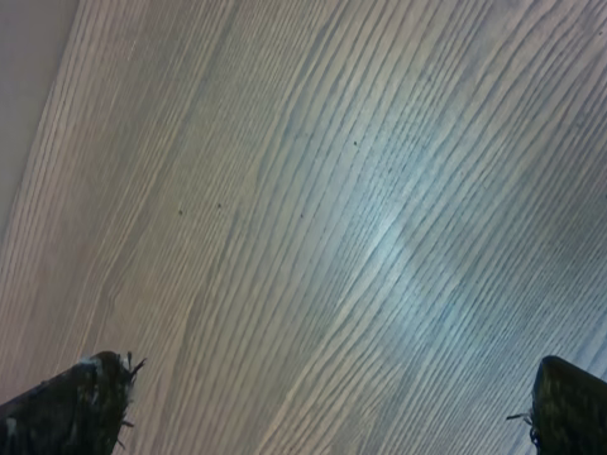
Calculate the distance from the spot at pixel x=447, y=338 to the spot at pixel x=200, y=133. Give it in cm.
Taking depth into account, the spot at pixel x=447, y=338 and the spot at pixel x=200, y=133 are 27.2 cm apart.
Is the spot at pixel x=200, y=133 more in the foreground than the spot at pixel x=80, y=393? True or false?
False
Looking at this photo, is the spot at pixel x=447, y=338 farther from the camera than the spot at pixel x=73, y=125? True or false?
False
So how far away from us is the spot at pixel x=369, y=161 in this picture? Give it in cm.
Along the camera's viewing axis, the spot at pixel x=369, y=161 is 31.7 cm out.
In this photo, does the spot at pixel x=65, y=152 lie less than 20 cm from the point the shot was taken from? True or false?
False
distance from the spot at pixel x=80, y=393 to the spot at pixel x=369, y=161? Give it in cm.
In the real scene, the spot at pixel x=80, y=393 and the spot at pixel x=369, y=161 are separated by 26.8 cm, point to point.
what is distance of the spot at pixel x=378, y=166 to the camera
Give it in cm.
The depth of the spot at pixel x=378, y=166 is 31.4 cm.
